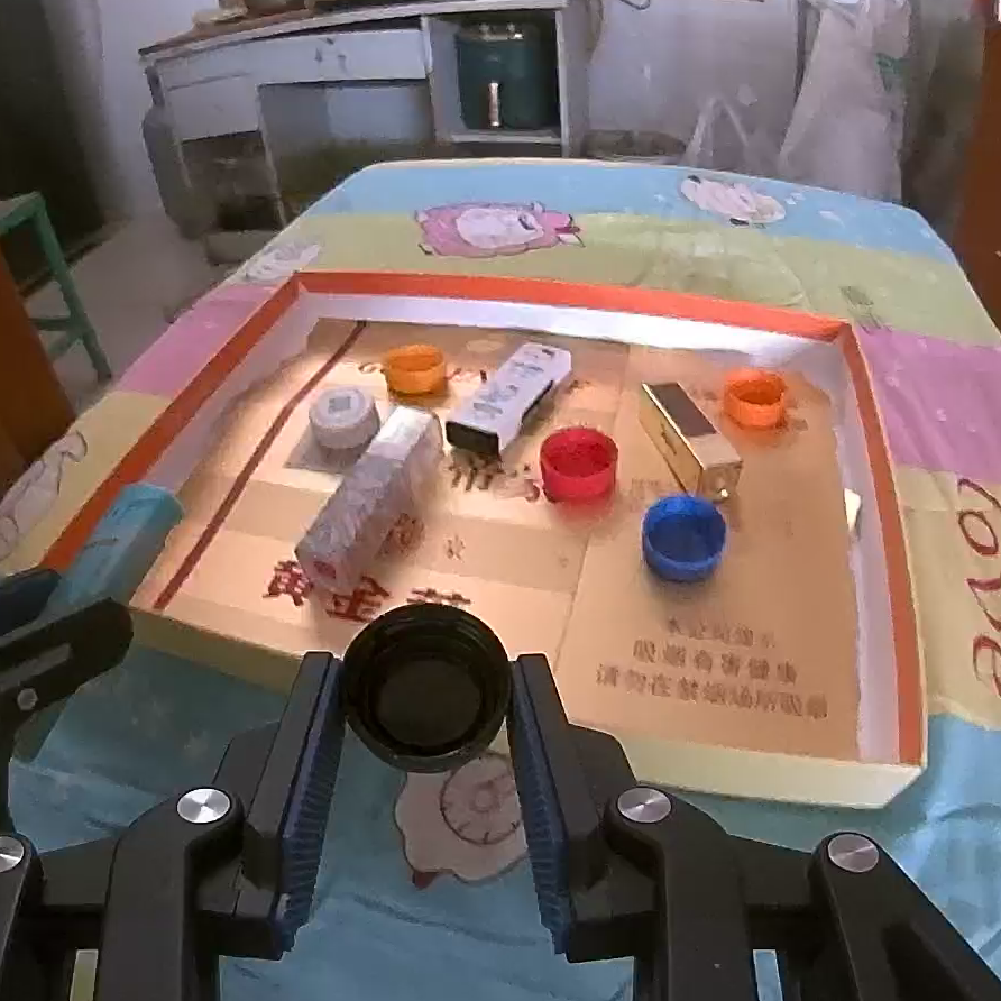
Suppose the white cap at (340,416) is pushed on its left side, camera view. Does it slide toward the gold lighter at (708,467)?
Answer: Yes
The arm must reach the gold lighter at (708,467), starting from the white cap at (340,416); which direction across the image is that, left or right?
Answer: Right
